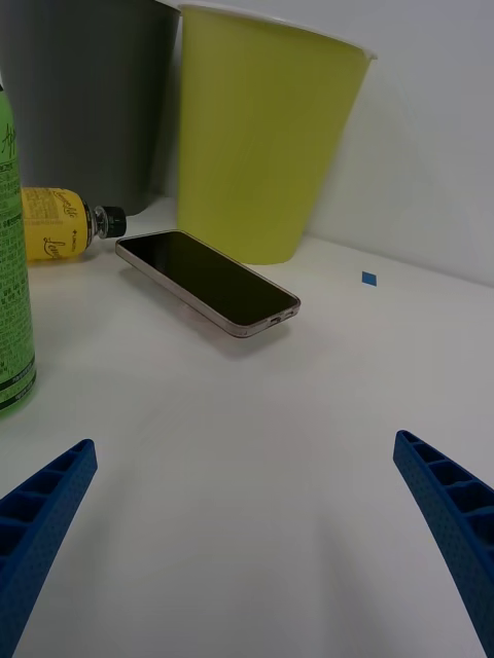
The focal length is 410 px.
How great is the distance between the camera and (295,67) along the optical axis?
35.2 cm

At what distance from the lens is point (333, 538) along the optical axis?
206 mm

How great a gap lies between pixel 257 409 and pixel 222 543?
0.319 ft

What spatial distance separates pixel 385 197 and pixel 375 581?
0.502 m

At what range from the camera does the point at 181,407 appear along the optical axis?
0.260 metres

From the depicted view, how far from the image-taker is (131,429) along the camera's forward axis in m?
0.237

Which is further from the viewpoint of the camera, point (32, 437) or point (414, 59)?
point (414, 59)

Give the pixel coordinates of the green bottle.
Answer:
[11,299]

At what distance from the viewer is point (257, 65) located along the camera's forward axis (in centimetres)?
35.1

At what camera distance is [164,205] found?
23.19 inches

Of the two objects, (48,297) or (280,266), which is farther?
(280,266)

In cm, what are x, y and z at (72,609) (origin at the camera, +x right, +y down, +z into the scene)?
(-6.8, 11.0, 15.7)

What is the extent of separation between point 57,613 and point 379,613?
13.7 centimetres

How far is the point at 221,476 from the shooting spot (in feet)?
0.731

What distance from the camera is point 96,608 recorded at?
0.159 metres

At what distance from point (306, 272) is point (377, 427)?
0.816 ft

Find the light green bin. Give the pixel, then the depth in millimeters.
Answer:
[269, 135], 390 millimeters

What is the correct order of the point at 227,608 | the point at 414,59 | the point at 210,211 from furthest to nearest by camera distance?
the point at 414,59 > the point at 210,211 > the point at 227,608

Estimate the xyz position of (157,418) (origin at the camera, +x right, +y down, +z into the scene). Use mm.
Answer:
(-54, 55, 248)
